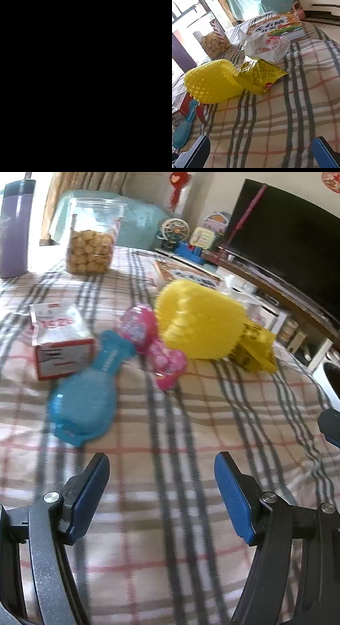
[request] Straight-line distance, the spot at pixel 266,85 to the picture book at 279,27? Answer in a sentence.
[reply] The estimated distance from the picture book at 279,27 to the spot at pixel 266,85 is 21.1 cm.
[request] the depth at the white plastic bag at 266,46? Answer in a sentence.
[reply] The camera sees the white plastic bag at 266,46 at a depth of 23.4 cm.
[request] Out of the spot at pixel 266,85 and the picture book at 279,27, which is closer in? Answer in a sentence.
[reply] Weighing the spot at pixel 266,85 against the picture book at 279,27 for camera distance, the nearer is the spot at pixel 266,85.
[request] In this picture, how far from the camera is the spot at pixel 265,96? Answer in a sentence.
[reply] The spot at pixel 265,96 is at a depth of 21.0 cm.
